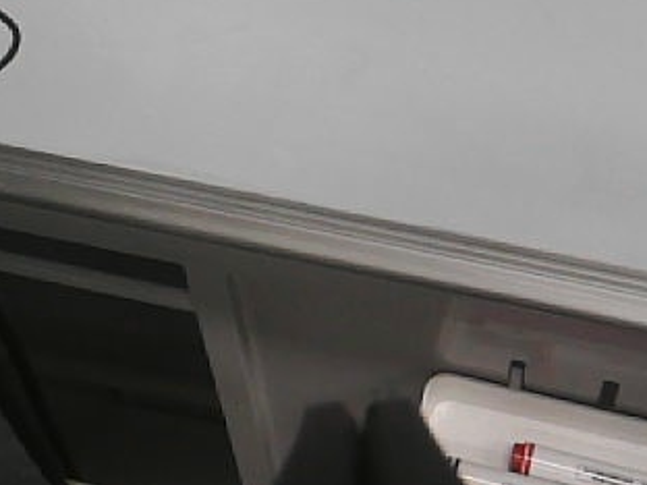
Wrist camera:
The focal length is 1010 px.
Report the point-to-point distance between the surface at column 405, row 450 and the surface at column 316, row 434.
1.0 cm.
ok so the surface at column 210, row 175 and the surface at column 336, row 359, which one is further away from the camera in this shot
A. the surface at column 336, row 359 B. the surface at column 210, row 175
A.
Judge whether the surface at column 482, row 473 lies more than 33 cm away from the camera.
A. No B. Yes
B.
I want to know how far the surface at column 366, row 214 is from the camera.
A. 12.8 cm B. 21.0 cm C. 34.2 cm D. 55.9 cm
C.
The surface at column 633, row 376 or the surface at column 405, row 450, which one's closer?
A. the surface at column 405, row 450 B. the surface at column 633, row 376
A.
